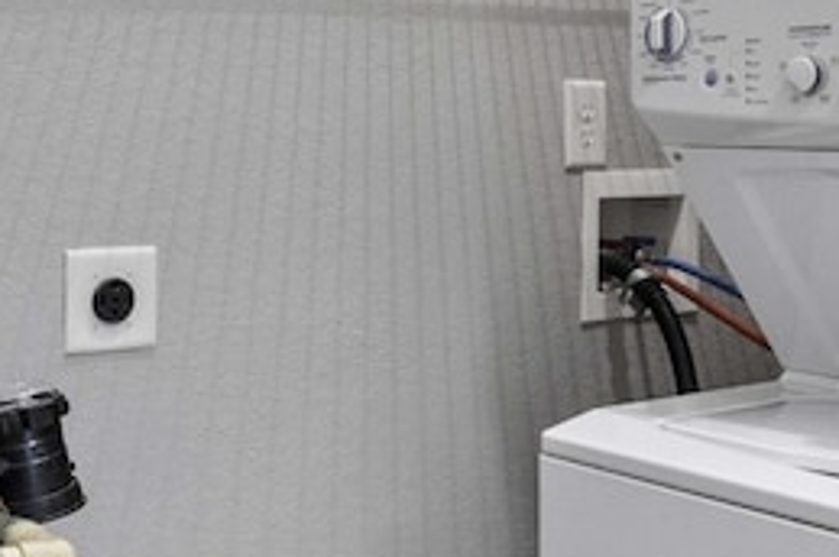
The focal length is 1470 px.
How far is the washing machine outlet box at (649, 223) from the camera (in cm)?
204.1
